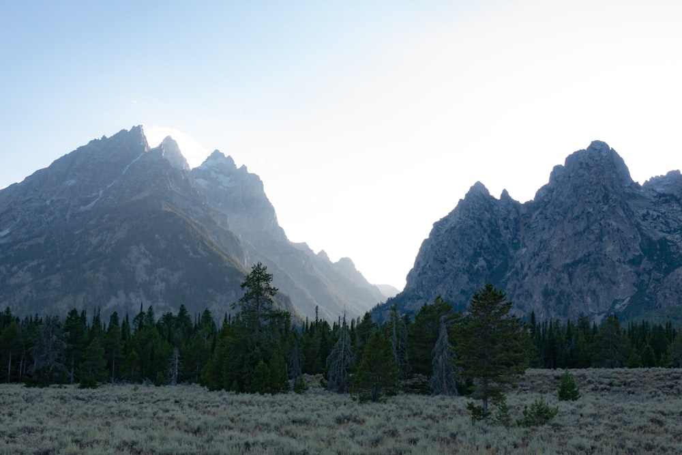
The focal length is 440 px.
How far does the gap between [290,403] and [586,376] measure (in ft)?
111

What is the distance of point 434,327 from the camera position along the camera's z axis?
45656 mm

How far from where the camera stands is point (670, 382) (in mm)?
40406

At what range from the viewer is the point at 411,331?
47.2 meters

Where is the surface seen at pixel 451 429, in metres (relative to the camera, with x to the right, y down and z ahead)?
(5.11, 9.37, 20.55)

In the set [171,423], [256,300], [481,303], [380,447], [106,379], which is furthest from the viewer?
[106,379]

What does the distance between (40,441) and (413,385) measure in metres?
32.8

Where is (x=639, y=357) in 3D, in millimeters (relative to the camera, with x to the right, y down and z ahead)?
(45445, 19736, 67438)

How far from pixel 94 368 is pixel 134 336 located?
1409 cm

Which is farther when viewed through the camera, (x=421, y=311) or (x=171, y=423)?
(x=421, y=311)

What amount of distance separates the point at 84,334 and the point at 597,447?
71.9m

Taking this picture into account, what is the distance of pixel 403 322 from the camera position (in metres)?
59.2

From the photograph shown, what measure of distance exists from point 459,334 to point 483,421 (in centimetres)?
461

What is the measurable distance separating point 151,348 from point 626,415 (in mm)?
66299

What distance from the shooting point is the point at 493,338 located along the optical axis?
965 inches

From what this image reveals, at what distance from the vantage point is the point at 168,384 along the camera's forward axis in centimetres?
6469

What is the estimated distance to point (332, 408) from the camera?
2850 centimetres

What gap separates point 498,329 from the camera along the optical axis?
2461cm

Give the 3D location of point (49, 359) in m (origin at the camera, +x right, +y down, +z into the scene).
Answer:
(-39.06, 17.63, 59.31)

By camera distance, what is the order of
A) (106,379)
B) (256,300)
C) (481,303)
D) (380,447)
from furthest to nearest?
(106,379), (256,300), (481,303), (380,447)

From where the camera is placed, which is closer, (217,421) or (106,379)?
(217,421)

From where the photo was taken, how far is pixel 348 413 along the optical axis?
25516 mm

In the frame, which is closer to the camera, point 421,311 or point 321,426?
point 321,426
